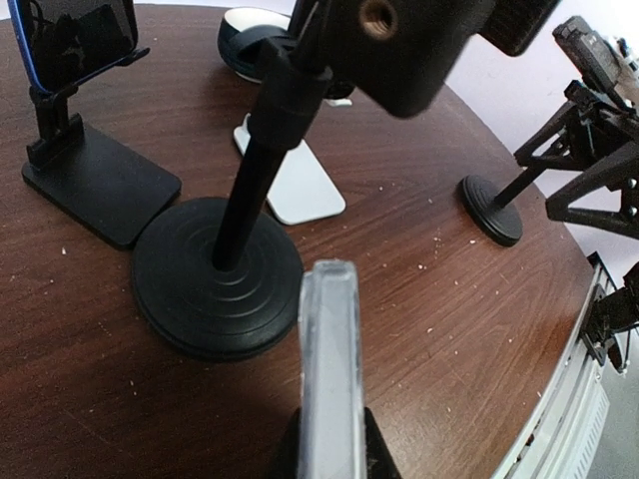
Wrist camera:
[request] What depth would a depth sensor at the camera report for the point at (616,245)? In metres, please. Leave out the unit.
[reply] 0.53
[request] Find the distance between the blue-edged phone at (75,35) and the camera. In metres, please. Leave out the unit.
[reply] 0.11
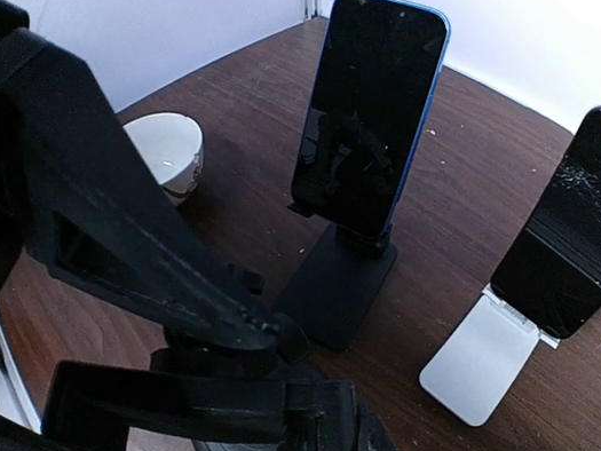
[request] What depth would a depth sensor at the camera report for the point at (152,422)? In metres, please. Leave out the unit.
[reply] 0.09
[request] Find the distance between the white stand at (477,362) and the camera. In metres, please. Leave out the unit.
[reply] 0.28
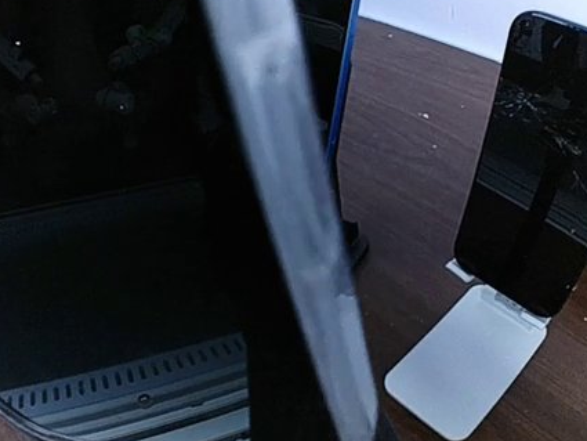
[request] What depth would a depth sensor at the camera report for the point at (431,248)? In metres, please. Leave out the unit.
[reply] 0.36
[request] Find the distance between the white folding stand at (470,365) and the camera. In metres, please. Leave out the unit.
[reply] 0.28
